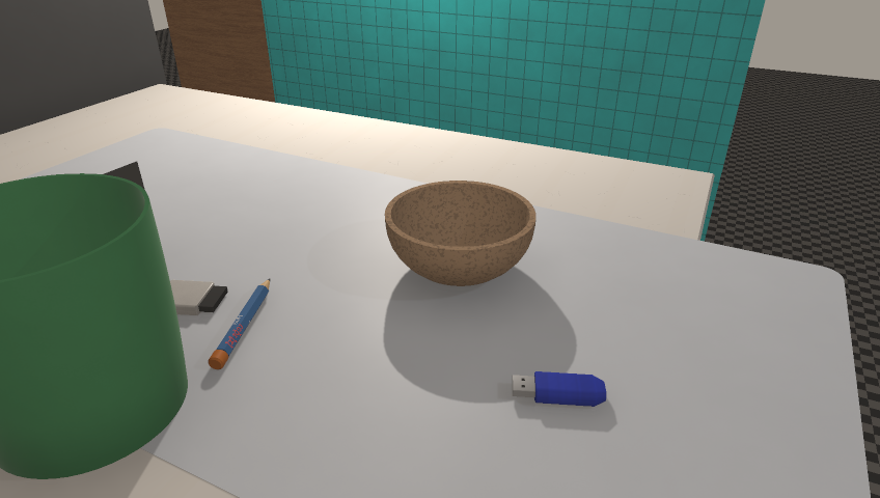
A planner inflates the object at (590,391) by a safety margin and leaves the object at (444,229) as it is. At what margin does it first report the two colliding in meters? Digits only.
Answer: 0.076
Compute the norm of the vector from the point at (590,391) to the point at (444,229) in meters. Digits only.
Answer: 0.183
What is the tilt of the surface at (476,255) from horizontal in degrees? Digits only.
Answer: 88
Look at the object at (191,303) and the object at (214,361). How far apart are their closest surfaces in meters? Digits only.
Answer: 0.019
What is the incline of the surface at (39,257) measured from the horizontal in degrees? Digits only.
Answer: 88
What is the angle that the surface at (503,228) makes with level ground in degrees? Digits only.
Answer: 57
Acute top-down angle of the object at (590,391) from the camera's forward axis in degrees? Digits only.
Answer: 85
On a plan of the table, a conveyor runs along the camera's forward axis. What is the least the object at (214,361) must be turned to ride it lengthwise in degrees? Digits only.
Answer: 6
